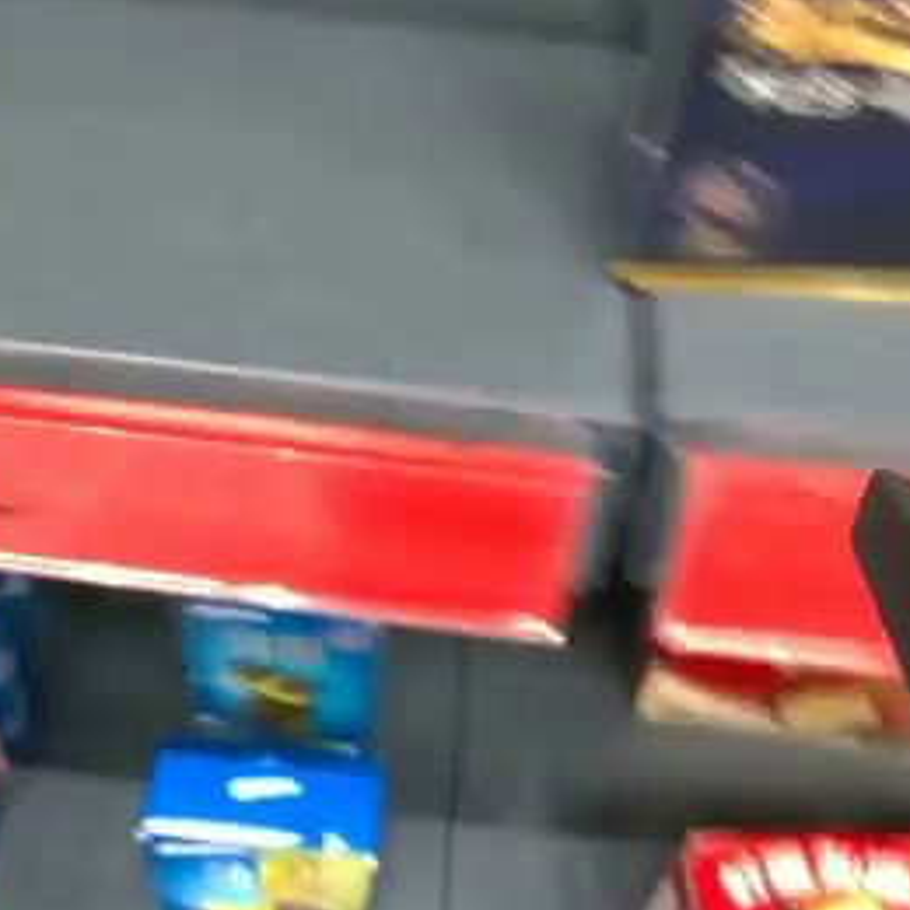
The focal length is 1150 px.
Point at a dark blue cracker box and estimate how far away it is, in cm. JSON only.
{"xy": [260, 820], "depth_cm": 46.6}
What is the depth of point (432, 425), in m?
0.22
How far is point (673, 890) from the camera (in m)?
0.50
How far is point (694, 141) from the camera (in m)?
0.21
